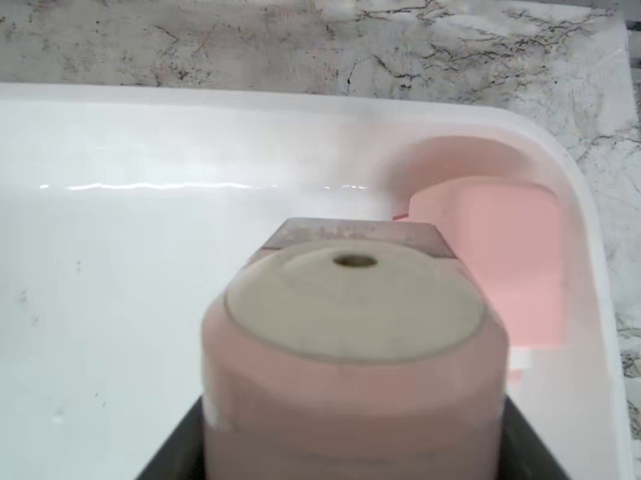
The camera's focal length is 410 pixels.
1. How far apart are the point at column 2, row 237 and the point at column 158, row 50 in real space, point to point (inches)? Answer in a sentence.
Going straight from the point at column 2, row 237 to the point at column 158, row 50 covers 4.7 in.
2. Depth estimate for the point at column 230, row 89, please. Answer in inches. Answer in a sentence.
The point at column 230, row 89 is at a depth of 9.0 in.
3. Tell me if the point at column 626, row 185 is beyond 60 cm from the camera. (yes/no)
no
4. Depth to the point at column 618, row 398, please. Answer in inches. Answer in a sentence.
The distance from the camera to the point at column 618, row 398 is 7.1 in.
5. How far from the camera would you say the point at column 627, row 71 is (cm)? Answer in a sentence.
In camera coordinates, the point at column 627, row 71 has a depth of 27.0 cm.
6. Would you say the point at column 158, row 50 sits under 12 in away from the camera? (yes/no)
yes
